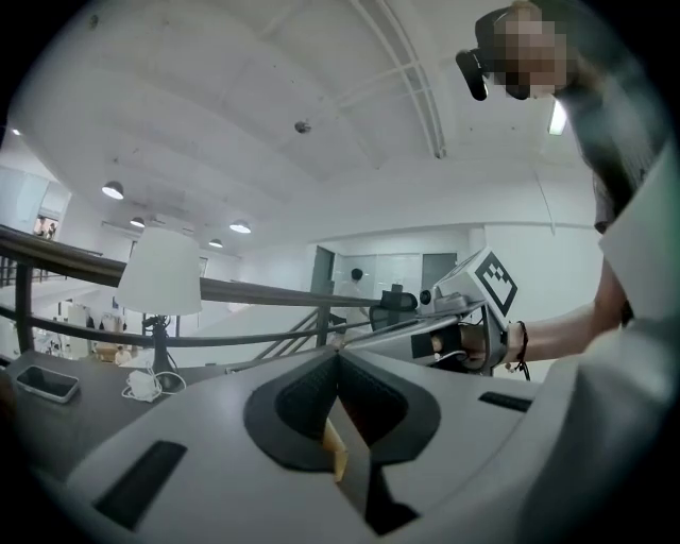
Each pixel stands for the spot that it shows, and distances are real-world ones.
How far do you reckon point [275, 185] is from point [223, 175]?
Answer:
~132.2 centimetres
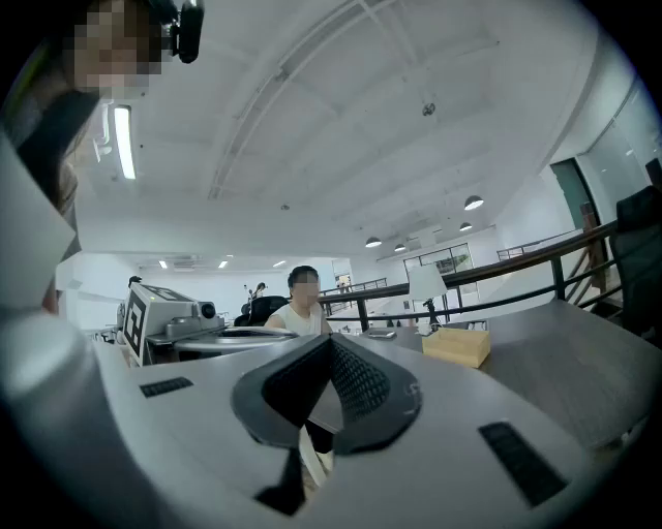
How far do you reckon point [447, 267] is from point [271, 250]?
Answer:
~684.3 centimetres
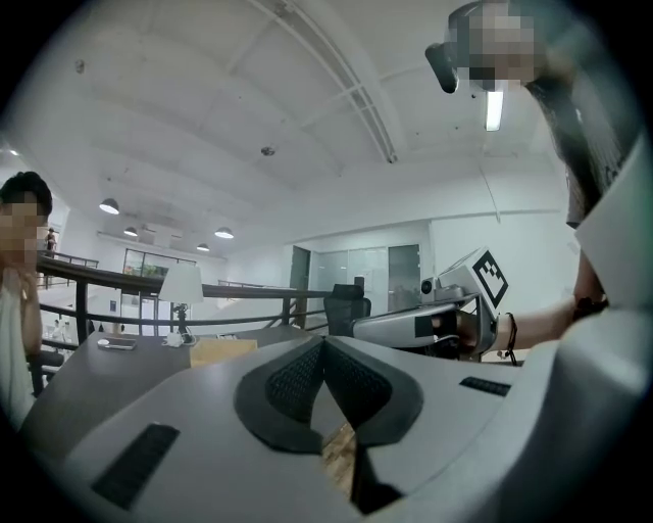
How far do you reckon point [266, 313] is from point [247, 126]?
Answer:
~347.0 centimetres
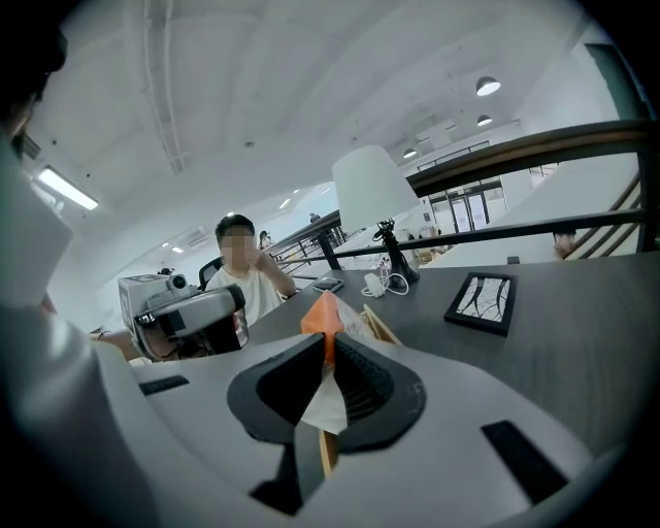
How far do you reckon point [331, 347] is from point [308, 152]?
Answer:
~453.9 centimetres
